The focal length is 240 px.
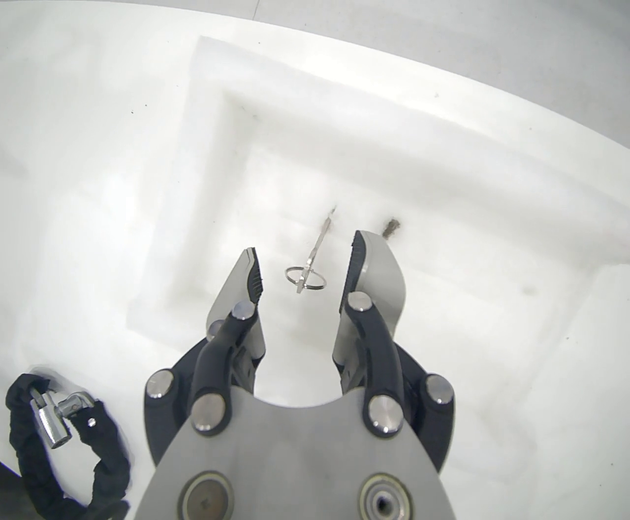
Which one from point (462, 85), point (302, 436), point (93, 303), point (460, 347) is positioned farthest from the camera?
point (93, 303)

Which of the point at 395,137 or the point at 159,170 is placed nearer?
the point at 395,137

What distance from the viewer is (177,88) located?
6.08 inches

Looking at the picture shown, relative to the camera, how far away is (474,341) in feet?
0.484

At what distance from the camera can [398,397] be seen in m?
0.061

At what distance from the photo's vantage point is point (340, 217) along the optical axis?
0.146m

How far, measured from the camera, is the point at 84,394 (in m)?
0.219

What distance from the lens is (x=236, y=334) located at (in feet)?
0.261

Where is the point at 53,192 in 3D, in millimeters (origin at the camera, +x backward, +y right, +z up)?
(-184, -209, 50)

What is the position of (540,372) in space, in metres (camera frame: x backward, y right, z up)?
(-0.158, 0.176, -0.090)

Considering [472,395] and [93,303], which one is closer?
[472,395]

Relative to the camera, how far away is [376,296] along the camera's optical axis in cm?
9.3

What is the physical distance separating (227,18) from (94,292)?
23.4cm

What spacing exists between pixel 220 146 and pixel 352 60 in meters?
0.095

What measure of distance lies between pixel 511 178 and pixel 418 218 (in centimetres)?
5.5

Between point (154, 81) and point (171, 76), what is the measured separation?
13 millimetres

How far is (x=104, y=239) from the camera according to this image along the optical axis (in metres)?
0.185
